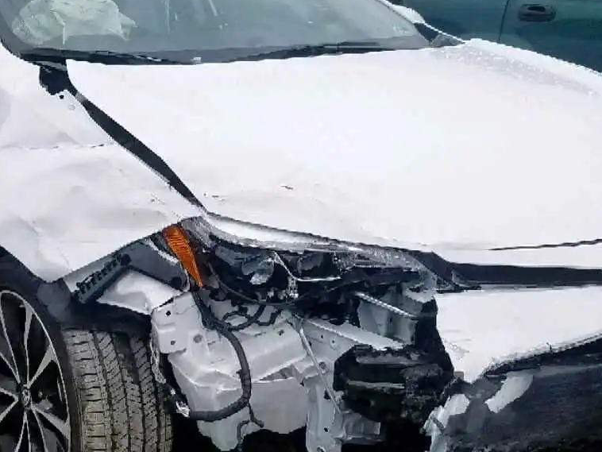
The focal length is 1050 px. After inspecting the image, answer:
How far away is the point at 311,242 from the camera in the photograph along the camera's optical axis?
2.08 m

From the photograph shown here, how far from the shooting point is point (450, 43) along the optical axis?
3424 millimetres

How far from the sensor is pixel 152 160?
2234 mm

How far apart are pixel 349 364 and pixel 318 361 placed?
83 mm

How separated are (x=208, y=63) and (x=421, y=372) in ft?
3.62

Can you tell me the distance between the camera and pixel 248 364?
2125 millimetres

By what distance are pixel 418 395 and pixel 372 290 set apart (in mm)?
244

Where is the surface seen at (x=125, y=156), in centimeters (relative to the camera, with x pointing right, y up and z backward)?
(-38, 15, -226)

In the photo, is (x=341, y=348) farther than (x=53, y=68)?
No

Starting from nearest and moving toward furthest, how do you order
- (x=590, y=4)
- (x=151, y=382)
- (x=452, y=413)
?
1. (x=452, y=413)
2. (x=151, y=382)
3. (x=590, y=4)

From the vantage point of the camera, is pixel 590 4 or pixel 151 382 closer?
pixel 151 382

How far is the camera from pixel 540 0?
5.20 m

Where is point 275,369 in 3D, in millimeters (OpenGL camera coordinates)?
(-53, -295, -2140)

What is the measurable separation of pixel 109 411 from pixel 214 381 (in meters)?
0.33

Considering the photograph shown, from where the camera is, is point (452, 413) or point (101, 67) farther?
point (101, 67)

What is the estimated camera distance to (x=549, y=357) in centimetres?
201

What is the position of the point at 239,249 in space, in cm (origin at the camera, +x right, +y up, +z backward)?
(-13, -5, -215)

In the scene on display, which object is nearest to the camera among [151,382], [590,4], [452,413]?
[452,413]

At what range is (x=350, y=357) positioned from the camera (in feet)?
6.91

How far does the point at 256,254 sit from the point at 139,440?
0.56 meters

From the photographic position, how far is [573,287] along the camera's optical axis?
2.09 metres

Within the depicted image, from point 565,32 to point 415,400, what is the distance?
136 inches

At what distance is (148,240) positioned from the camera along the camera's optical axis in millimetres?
2211
